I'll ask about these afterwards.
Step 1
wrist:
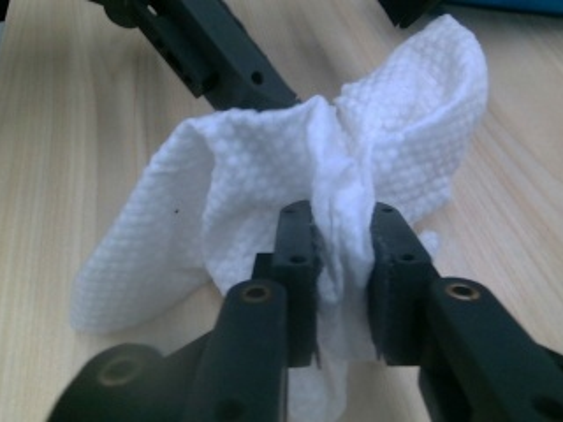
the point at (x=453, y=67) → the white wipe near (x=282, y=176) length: 6 cm.
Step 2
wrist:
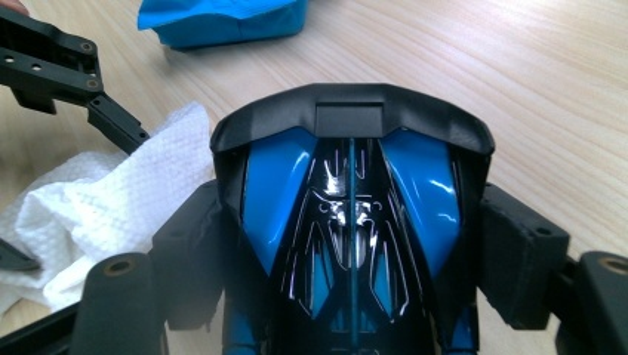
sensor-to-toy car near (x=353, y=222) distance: 8 cm.
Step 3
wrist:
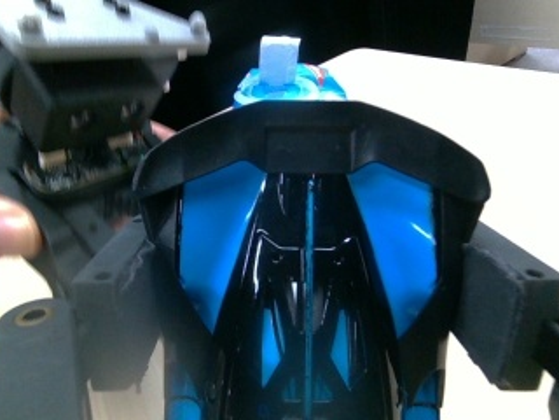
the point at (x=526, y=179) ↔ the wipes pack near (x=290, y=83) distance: 22 cm.
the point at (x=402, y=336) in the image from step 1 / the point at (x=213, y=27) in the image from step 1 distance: 8 cm.
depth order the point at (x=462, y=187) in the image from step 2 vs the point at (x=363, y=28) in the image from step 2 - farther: The point at (x=363, y=28) in the image from step 2.
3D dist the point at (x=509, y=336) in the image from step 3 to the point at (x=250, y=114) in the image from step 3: 6 cm.
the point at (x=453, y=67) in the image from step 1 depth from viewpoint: 10 cm.
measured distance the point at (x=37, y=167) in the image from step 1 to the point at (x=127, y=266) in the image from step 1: 11 cm.
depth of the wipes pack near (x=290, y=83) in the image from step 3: 38 cm.
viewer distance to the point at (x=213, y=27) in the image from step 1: 9 cm.
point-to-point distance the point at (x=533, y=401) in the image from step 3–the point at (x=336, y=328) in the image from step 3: 16 cm.
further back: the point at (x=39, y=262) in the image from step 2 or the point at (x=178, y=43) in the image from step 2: The point at (x=178, y=43) in the image from step 2.
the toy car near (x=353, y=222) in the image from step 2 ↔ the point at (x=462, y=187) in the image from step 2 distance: 3 cm.
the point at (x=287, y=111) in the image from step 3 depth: 7 cm.
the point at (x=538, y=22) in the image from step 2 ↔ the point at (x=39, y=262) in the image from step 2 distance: 32 cm.
